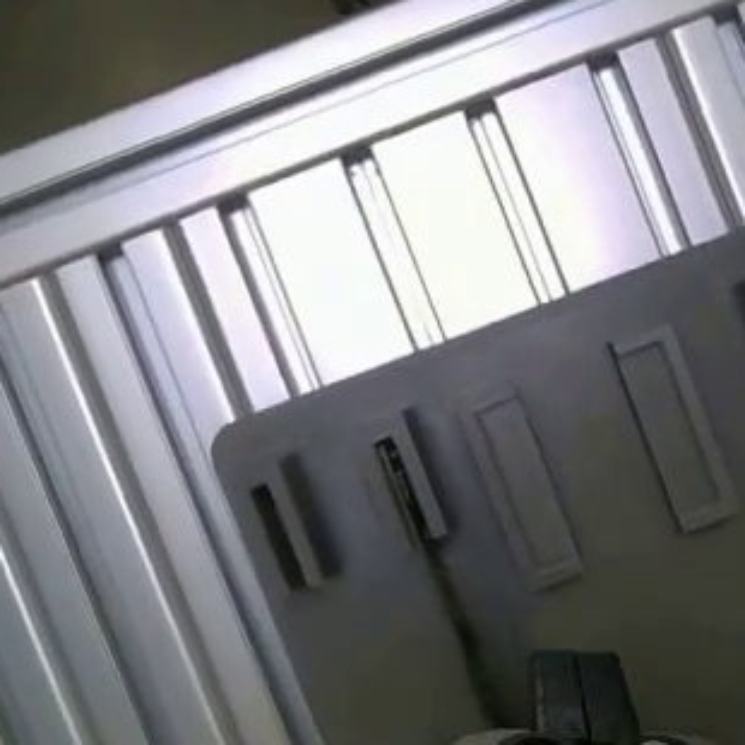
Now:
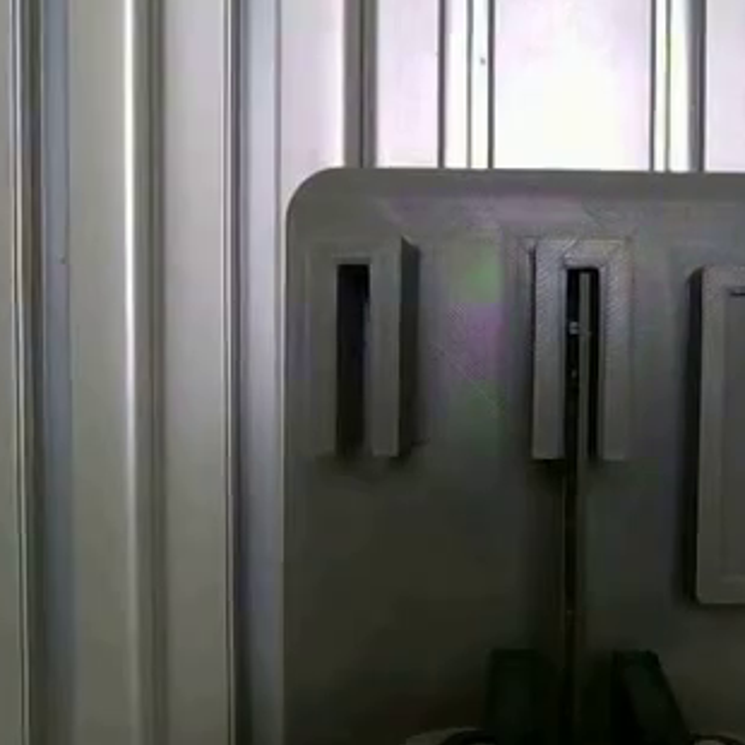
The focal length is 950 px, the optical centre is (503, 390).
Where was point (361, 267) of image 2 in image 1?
[263, 487]
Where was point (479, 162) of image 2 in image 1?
[312, 383]
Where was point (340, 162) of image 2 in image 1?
[232, 418]
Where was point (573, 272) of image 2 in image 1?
[377, 445]
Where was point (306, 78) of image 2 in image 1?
[192, 375]
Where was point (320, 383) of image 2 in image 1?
[266, 558]
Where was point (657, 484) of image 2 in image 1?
[484, 532]
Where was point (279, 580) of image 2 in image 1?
[292, 674]
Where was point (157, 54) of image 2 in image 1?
[98, 395]
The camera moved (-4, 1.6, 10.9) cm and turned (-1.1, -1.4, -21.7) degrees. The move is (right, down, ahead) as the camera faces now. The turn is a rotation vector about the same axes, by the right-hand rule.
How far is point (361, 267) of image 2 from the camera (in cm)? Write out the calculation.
Match in image 1: (263, 487)
Lens distortion: small
Corrected for the turn = (263, 487) rotated by (1.1, 1.4, 21.7) degrees = (272, 378)
Disparity in y = 378 - 267 = 111 px
Pixels from centre = 378 - 390 = -12 px
Depth = (focal length · move down - pixels from centre · move ahead) / disparity = (950 · 1.6 - (-12) · 10.9) / 111 = (1520 - (-130.8)) / 111 = 1650.8 / 111 = 14.9 cm
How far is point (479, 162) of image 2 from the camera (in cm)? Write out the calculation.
Match in image 1: (312, 383)
Lens distortion: small
Corrected for the turn = (312, 383) rotated by (1.1, 1.4, 21.7) degrees = (355, 300)
Disparity in y = 300 - 162 = 138 px
Pixels from centre = 300 - 390 = -90 px
Depth = (focal length · move down - pixels from centre · move ahead) / disparity = (950 · 1.6 - (-90) · 10.9) / 138 = (1520 - (-981)) / 138 = 2501 / 138 = 18.1 cm
